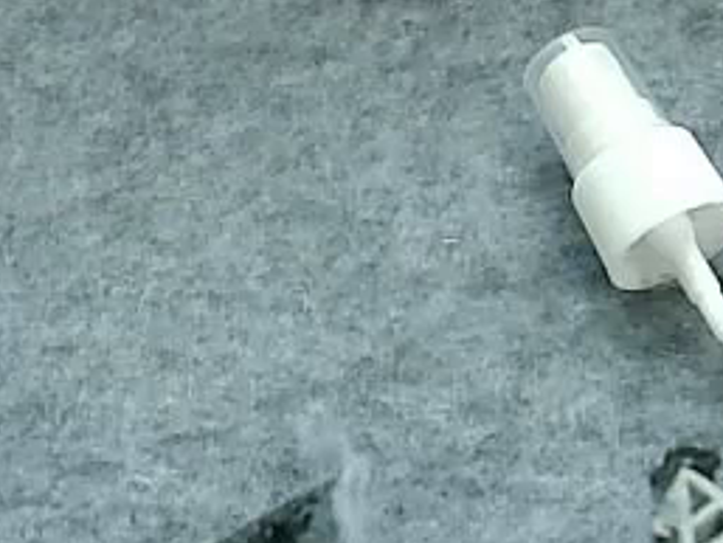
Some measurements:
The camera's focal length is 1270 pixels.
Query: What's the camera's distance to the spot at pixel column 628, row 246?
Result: 19.5 cm
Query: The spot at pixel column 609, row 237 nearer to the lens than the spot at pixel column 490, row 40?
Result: yes
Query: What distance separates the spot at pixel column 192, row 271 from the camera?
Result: 23.3 cm
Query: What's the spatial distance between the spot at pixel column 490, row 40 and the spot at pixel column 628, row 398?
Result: 8.0 cm
